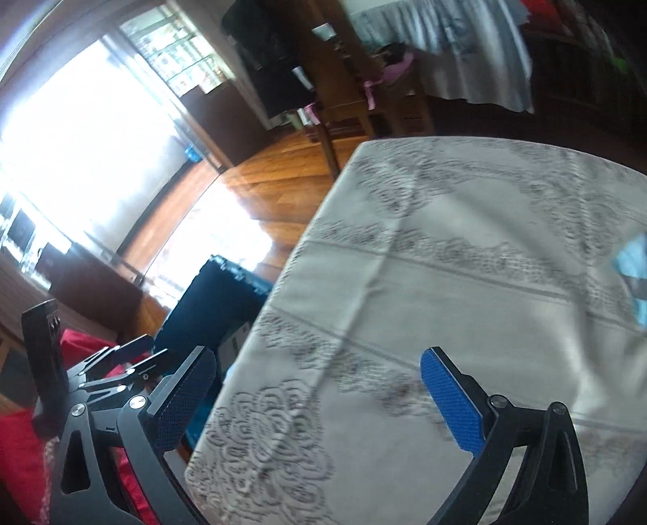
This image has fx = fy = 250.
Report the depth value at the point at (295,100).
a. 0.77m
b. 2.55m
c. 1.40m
a. 0.77m
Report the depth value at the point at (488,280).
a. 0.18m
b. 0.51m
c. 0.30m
a. 0.18m
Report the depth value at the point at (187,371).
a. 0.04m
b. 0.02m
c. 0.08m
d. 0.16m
c. 0.08m
